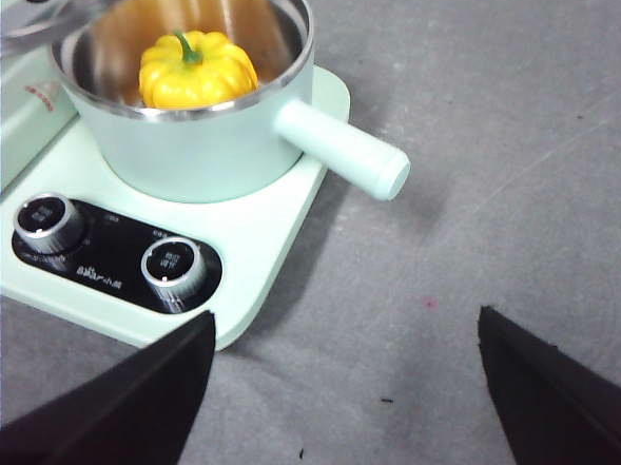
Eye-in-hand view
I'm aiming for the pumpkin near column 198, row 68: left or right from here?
left
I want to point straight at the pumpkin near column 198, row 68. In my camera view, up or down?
up
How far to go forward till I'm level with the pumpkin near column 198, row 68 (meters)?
0.232
